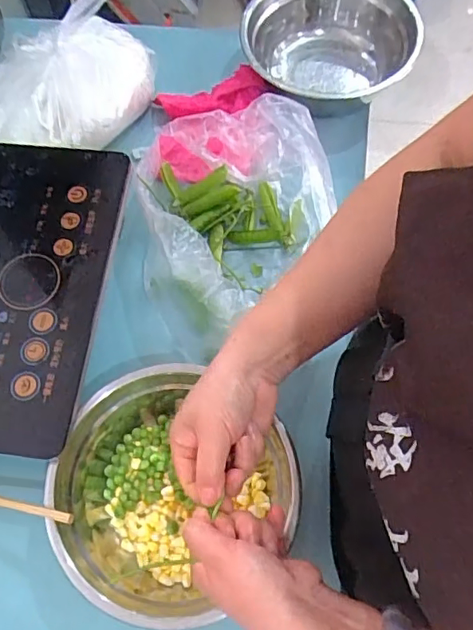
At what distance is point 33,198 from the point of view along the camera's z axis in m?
0.542

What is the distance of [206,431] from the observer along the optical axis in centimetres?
38.0

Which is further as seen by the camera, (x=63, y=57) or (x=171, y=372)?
(x=63, y=57)

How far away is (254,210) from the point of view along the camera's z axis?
600 mm

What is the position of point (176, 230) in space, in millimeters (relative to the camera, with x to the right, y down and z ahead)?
(-56, -79, 498)

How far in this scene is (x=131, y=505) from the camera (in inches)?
19.08

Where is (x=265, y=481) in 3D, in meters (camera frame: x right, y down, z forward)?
(0.027, 0.155, 0.488)

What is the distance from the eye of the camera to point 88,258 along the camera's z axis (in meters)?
0.516

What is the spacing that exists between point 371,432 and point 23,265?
1.216ft

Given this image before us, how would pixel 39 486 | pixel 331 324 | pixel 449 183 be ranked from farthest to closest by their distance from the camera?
pixel 39 486 → pixel 331 324 → pixel 449 183

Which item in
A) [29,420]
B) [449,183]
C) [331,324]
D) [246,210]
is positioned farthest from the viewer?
[246,210]

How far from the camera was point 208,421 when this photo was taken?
38.2cm

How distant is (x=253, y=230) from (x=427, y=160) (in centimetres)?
27.2

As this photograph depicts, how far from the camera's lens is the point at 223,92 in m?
0.671

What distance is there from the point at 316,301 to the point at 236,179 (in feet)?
0.886

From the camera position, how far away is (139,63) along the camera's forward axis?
655 millimetres

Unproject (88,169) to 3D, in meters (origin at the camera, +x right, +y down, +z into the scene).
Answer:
(-0.154, -0.151, 0.553)

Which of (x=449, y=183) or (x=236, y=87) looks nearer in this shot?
(x=449, y=183)

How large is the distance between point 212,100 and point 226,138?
10.4cm

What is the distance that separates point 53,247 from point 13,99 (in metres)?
0.216

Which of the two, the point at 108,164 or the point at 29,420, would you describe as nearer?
the point at 29,420

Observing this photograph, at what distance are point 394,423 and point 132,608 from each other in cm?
26.3

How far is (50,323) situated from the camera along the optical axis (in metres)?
0.484
